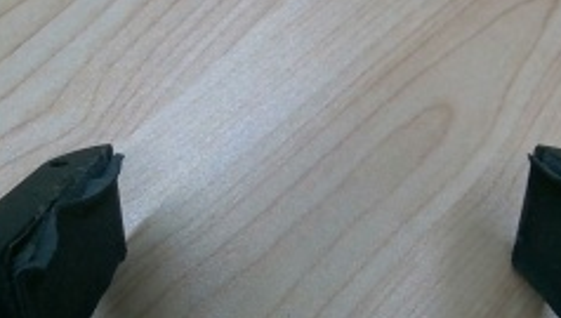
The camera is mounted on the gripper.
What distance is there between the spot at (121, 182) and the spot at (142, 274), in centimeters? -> 2.1 cm
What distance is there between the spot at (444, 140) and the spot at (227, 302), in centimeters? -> 5.8 cm
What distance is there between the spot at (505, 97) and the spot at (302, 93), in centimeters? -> 4.6 cm
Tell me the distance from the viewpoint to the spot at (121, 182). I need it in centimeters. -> 10.7 cm
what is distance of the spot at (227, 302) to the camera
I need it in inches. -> 3.8 in
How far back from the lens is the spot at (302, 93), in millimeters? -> 117 mm
